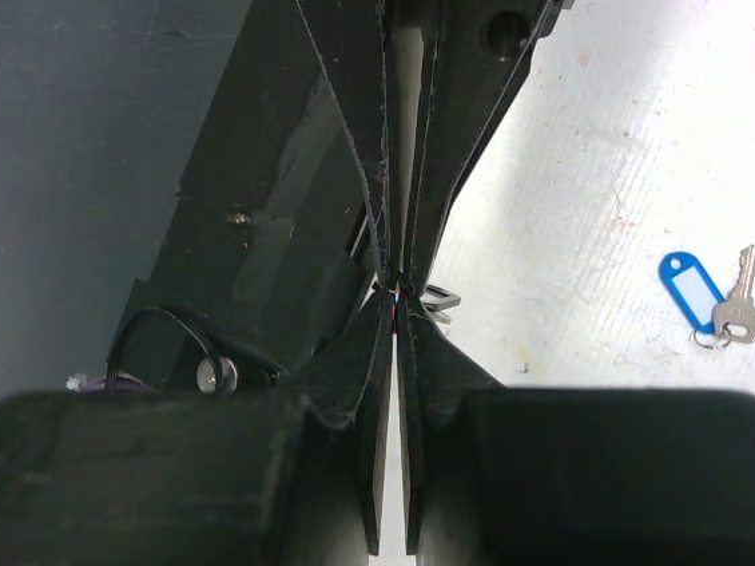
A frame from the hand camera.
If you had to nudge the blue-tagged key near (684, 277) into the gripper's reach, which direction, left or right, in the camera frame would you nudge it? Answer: Left
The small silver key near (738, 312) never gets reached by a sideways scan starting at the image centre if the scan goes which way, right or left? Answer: Left
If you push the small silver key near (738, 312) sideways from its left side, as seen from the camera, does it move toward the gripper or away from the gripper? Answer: Away from the gripper
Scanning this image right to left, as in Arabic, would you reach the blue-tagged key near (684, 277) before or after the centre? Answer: Before
